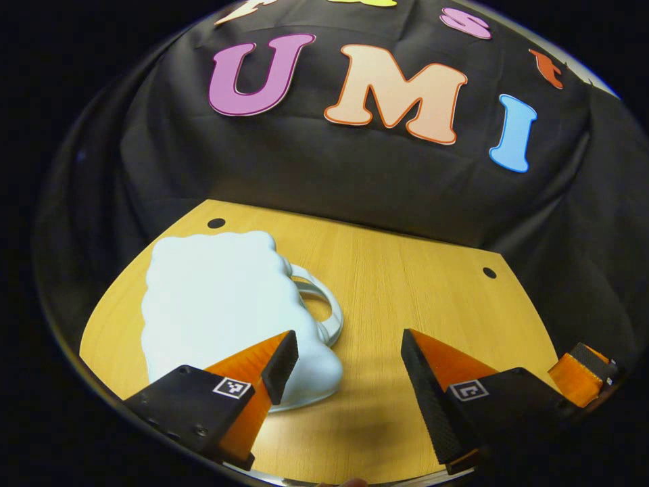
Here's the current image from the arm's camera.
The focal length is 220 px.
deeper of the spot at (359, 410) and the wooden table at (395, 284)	wooden table at (395, 284)
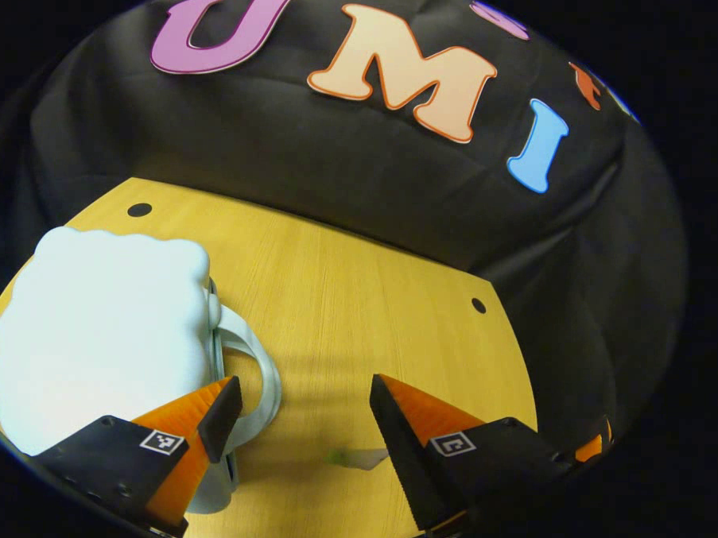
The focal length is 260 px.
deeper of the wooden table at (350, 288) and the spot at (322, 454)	wooden table at (350, 288)
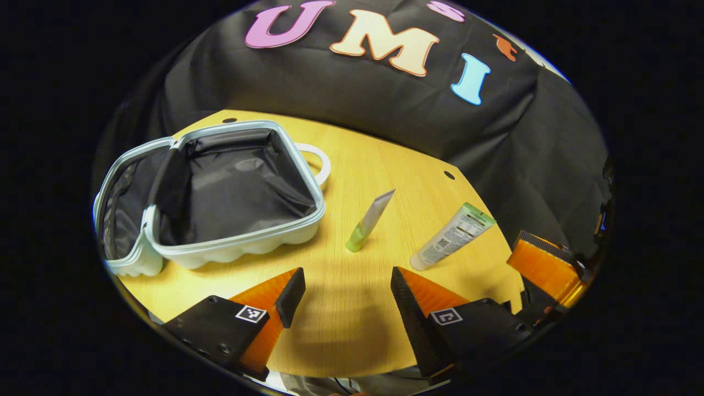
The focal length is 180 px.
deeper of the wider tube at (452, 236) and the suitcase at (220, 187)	suitcase
